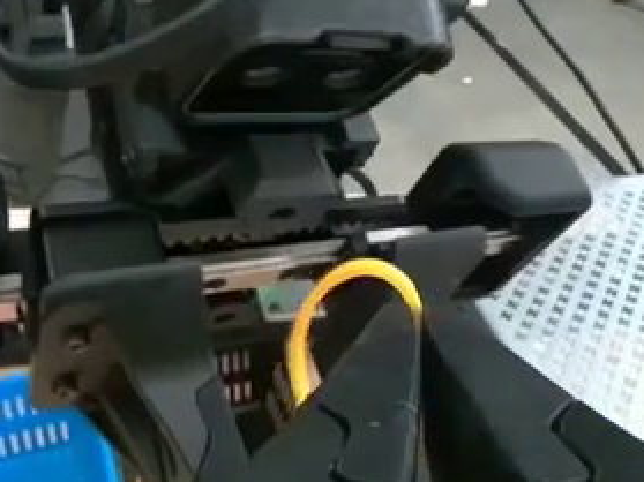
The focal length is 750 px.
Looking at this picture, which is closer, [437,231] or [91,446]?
[437,231]

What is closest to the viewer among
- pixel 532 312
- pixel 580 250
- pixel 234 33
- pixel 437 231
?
pixel 234 33

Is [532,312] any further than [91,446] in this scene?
No

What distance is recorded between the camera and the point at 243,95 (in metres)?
0.15

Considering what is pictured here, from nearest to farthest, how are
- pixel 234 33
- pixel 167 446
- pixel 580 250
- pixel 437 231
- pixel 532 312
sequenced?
pixel 234 33
pixel 167 446
pixel 437 231
pixel 532 312
pixel 580 250

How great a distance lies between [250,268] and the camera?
0.587 ft

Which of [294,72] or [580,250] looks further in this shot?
[580,250]

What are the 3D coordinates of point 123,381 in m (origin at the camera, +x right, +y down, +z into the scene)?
(-0.040, 0.028, 0.156)

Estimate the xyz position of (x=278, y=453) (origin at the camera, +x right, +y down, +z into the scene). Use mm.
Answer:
(-4, 18, 65)

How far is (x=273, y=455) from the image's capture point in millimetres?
65

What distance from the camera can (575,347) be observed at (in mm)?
377

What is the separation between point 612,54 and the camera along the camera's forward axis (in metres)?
3.37

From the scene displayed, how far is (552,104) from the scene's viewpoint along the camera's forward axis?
274.2 centimetres

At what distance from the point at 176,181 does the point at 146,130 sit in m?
0.01

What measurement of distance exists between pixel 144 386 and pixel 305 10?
3.09 inches

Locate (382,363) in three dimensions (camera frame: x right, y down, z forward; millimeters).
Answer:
(7, 14, 84)

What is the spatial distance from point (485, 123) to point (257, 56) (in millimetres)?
2704

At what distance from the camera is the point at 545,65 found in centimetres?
321.7

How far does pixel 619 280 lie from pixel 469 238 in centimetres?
27.3

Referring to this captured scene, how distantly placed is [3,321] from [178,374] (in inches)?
1.47

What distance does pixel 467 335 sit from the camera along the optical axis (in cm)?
9.2

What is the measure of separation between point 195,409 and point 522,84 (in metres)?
3.09

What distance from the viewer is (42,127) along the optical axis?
2257 millimetres
